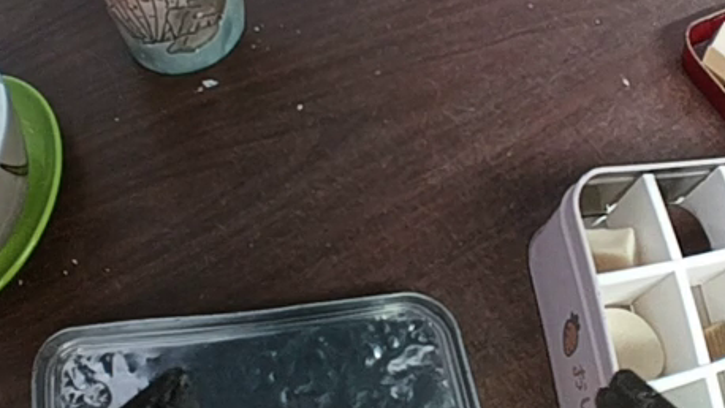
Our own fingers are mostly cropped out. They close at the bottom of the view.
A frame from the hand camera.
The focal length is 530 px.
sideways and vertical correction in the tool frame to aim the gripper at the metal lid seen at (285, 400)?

4.6cm to the left and 9.6cm down

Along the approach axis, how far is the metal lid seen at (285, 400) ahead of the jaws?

Roughly 7.0cm

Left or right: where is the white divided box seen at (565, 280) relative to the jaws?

Right

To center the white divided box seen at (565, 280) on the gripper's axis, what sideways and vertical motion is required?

6.7cm to the right and 5.2cm down

